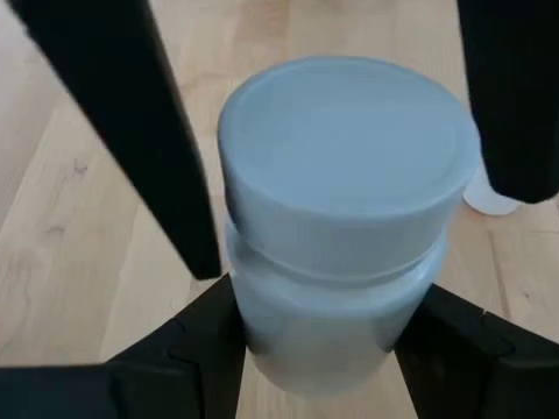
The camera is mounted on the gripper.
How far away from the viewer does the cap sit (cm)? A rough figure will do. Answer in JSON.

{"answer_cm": 5}

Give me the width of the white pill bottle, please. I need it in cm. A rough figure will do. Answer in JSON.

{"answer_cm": 3}

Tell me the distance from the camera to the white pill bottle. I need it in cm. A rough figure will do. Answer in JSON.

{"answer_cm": 4}

